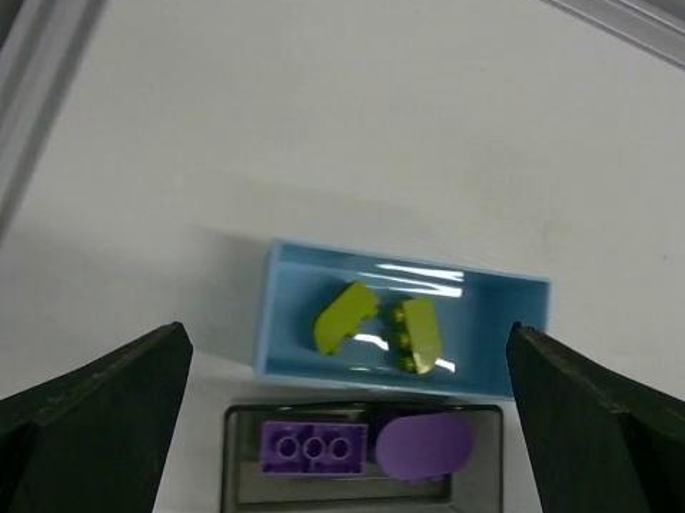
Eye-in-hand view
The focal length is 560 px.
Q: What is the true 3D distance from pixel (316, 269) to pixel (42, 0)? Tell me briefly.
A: Looks like 24.3cm.
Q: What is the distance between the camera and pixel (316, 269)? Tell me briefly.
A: Looks like 37.0cm.
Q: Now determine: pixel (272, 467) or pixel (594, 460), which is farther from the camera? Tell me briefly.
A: I think pixel (272, 467).
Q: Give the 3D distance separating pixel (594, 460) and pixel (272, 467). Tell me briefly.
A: roughly 27.4cm
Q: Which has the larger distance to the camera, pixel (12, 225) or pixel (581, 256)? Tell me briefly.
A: It would be pixel (581, 256).
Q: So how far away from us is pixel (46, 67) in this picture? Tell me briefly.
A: Depth: 35.8cm.
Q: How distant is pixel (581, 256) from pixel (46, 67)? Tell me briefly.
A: roughly 38.8cm
